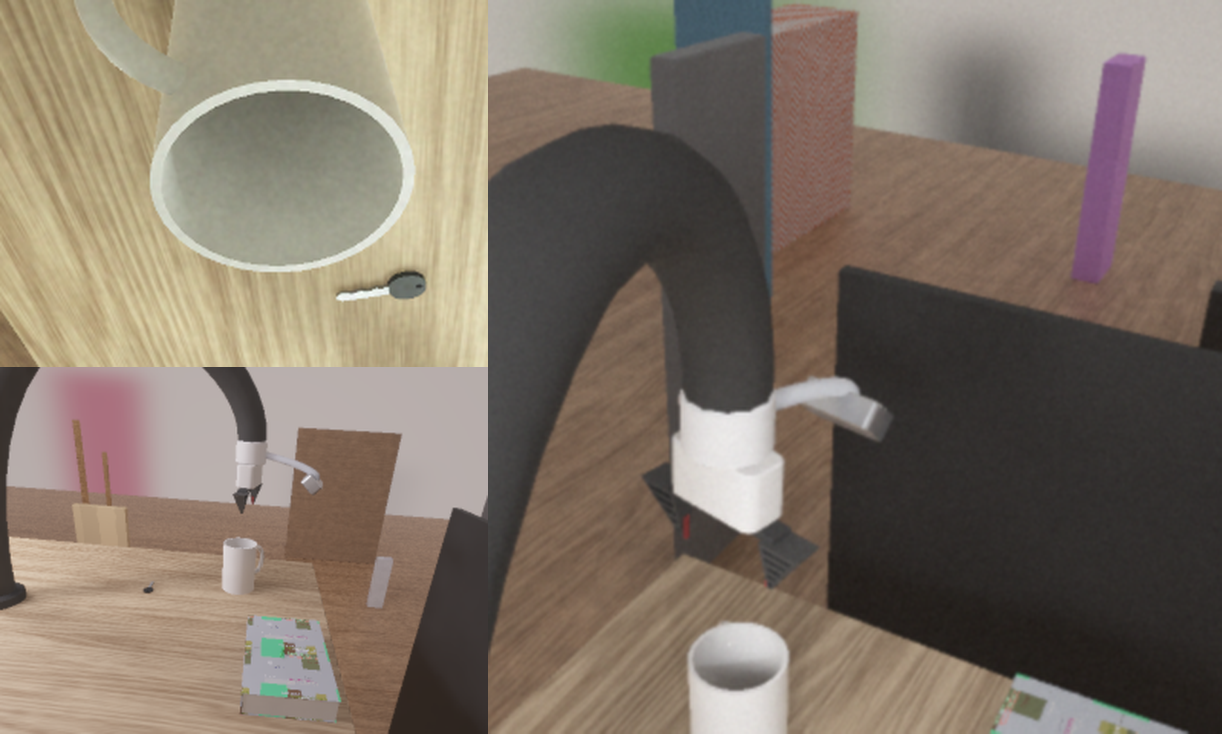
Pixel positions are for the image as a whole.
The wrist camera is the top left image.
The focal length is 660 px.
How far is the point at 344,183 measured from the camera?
220mm

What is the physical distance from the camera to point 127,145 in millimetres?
313

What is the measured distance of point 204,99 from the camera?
16.3cm

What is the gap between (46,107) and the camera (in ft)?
0.98

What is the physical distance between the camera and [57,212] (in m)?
0.34

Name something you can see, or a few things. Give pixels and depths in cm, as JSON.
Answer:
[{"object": "mug", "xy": [247, 38], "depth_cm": 17.4}, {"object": "key", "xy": [393, 287], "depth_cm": 38.3}]

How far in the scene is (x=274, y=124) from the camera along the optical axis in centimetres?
25.7
